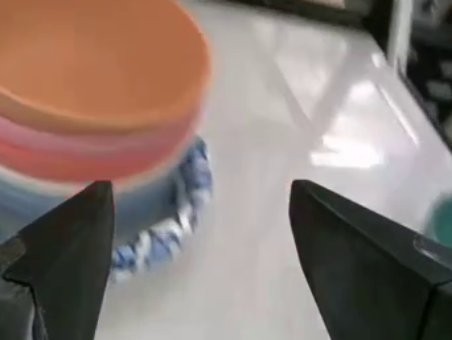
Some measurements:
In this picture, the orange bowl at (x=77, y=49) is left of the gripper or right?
left
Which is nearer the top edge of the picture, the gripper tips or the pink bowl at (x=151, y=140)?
the pink bowl at (x=151, y=140)
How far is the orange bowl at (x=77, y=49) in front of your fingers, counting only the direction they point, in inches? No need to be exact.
7 inches
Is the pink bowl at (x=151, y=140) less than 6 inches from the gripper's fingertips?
yes
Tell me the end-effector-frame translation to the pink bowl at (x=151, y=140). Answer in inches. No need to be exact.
left: 1 inch; down: 1 inch; forward: 4 inches
